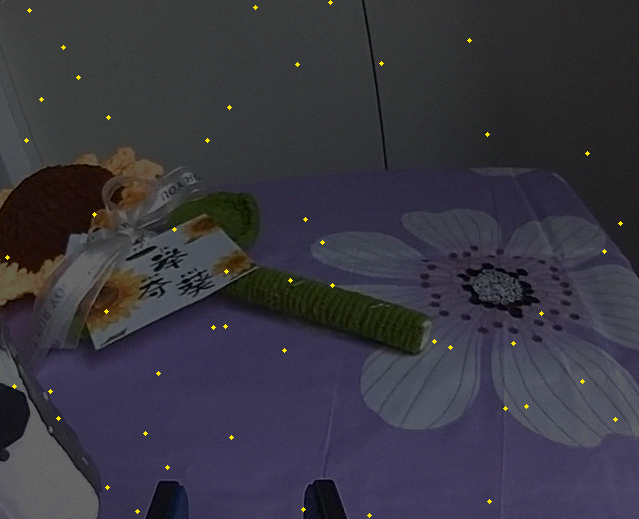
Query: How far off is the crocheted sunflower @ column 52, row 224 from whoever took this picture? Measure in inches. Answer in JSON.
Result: {"value_in": 14.4}
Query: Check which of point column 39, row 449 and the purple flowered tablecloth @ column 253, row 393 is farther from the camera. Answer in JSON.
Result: {"value": "purple flowered tablecloth @ column 253, row 393"}
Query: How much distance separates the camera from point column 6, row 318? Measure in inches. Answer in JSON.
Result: {"value_in": 14.5}
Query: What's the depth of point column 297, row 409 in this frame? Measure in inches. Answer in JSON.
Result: {"value_in": 9.7}
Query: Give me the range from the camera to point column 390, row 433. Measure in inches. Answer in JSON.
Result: {"value_in": 8.9}
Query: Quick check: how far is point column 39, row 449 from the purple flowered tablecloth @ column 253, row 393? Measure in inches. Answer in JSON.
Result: {"value_in": 5.1}
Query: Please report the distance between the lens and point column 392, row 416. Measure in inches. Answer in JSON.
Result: {"value_in": 9.3}
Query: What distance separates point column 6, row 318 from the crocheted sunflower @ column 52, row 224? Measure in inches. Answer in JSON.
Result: {"value_in": 3.5}
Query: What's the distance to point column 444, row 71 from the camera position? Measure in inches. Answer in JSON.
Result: {"value_in": 25.2}
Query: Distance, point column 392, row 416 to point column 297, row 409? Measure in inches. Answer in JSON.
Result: {"value_in": 1.9}
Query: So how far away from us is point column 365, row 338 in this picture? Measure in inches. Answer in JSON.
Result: {"value_in": 11.3}
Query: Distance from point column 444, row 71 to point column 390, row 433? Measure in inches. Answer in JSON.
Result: {"value_in": 21.6}
